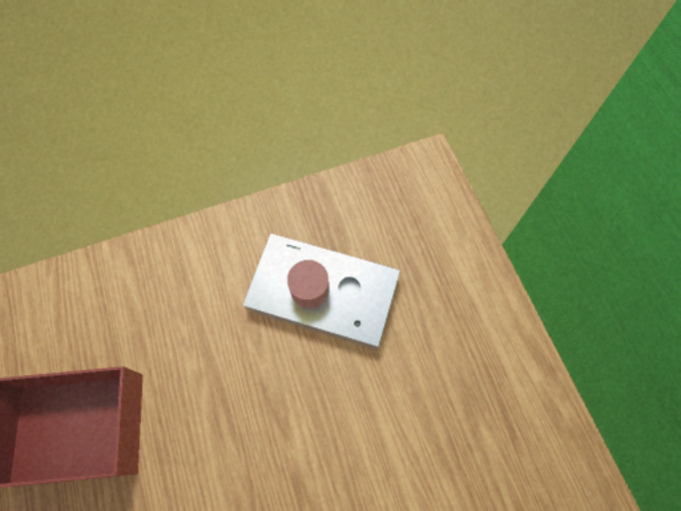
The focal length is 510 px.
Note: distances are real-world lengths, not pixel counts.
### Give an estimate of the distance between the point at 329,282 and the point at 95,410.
28.6 centimeters

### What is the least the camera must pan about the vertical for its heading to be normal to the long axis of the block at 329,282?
17°

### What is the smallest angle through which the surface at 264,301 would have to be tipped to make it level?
0°

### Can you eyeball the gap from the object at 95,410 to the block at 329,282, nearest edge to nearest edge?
13.1 centimeters

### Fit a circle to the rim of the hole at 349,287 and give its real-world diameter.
2.6 centimeters

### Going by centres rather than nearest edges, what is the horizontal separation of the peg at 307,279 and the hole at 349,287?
4.5 centimeters

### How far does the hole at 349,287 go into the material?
1.3 centimeters

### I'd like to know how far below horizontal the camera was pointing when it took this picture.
68°

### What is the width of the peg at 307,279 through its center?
4.6 centimeters

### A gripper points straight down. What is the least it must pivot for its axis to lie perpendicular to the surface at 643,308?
90°

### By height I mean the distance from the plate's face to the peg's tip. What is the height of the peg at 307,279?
3.3 centimeters

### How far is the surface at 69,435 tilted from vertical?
90°

